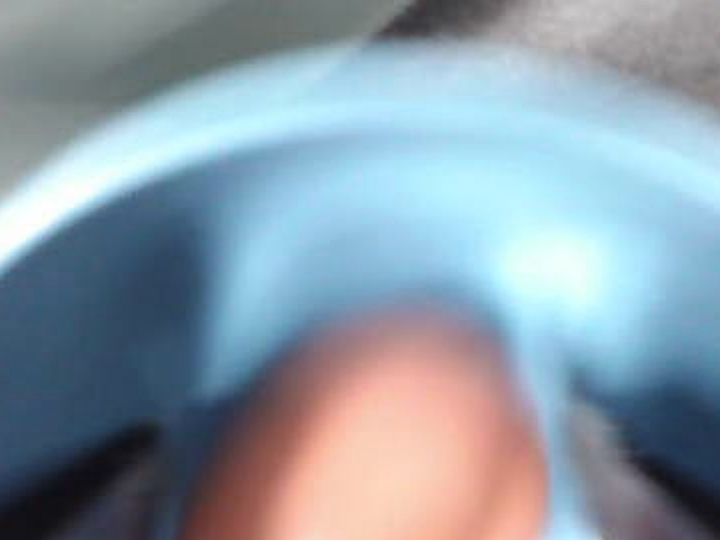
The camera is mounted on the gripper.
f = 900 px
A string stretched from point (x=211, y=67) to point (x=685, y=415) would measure 81 millimetres.
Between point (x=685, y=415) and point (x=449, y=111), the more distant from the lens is point (x=685, y=415).
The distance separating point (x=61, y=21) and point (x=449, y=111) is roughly 61 millimetres.
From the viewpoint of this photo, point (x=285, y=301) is 134 millimetres away.
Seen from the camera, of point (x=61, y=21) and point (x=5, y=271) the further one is point (x=61, y=21).
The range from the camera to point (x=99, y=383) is 121 millimetres.
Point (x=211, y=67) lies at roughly 125 millimetres from the camera.
